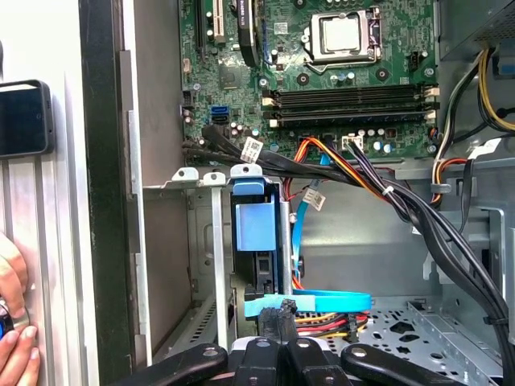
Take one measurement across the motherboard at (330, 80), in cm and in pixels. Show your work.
Physical size ≈ 24.5 cm
Opposite edges: (183, 80), (435, 80)
Apparent size = 435 − 183 = 252 px
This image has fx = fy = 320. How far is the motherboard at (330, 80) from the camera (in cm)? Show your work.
Depth = focal length × physical size ÷ apparent size = 320 × 24.5 ÷ 252 = 31.1 cm
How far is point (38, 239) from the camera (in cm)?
35.3
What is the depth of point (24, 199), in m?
0.35
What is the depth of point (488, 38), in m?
0.26
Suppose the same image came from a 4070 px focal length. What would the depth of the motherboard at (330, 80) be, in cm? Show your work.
Depth = focal length × physical size ÷ apparent size = 4070 × 24.5 ÷ 252 = 395.7 cm
